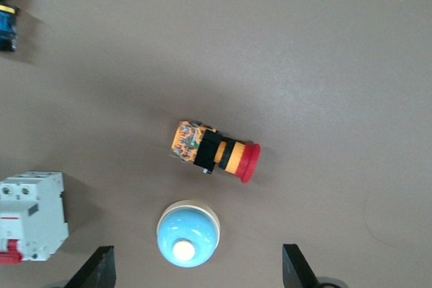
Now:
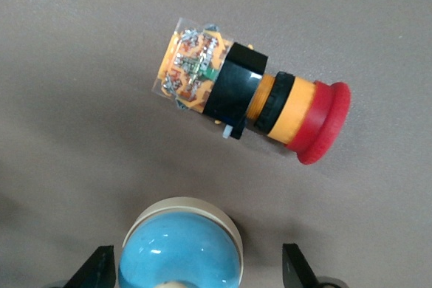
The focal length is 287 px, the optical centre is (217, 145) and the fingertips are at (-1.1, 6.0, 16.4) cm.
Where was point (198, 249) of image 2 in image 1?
[196, 226]
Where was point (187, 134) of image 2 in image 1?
[187, 170]
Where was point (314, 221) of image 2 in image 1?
[253, 209]
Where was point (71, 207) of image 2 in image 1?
[128, 208]
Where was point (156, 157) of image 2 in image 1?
[172, 182]
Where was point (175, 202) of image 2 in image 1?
[183, 203]
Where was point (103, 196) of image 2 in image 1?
[145, 202]
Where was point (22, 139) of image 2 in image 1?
[102, 175]
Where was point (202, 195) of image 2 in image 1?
[197, 199]
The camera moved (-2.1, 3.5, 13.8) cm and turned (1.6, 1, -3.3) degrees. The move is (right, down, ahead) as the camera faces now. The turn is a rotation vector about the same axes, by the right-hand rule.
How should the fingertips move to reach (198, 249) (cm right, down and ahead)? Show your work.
Same point in image 1: (196, 226)
Lens distortion: small
Corrected for the turn = (196, 226) rotated by (-1.6, -1, 3.3) degrees = (186, 233)
Shift in y = 233 − 249 = -16 px
Pixels from centre = 233 − 145 = 88 px
Depth = (focal length × move down − pixels from centre × move ahead) ÷ shift = (287 × 3.5 − 88 × 13.8) ÷ (-16) = (1004.5 − 1214.4) ÷ (-16) = -209.9 ÷ (-16) = 13.1 cm
Right of the camera = (x − centre x) × depth ÷ focal length = (198 − 217) × 13.1 ÷ 287 = -0.9 cm
Down from the camera = (y − centre y) × depth ÷ focal length = (249 − 145) × 13.1 ÷ 287 = 4.7 cm
Offset = (right, down, depth) − fingertips = (-0.9, 4.7, 13.1) − (-1.1, 6.0, 16.4) = (0.2, -1.3, -3.3) cm
Would closing now pinch that exact spot? maybe
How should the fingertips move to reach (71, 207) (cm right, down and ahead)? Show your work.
Same point in image 1: (128, 208)
Lens distortion: small
Corrected for the turn = (128, 208) rotated by (-1.6, -1, 3.3) degrees = (118, 211)
Shift in x = 118 − 71 = 47 px
Pixels from centre = 118 − 217 = -99 px
Depth = (focal length × move right − pixels from centre × move ahead) ÷ shift = (287 × (-2.1) − (-99) × 13.8) ÷ 47 = (-602.7 − (-1366.2)) ÷ 47 = 763.5 ÷ 47 = 16.2 cm
Right of the camera = (x − centre x) × depth ÷ focal length = (71 − 217) × 16.2 ÷ 287 = -8.2 cm
Down from the camera = (y − centre y) × depth ÷ focal length = (207 − 145) × 16.2 ÷ 287 = 3.5 cm
Offset = (right, down, depth) − fingertips = (-8.2, 3.5, 16.2) − (-1.1, 6.0, 16.4) = (-7.1, -2.5, -0.2) cm
Would closing now pinch that exact spot? no
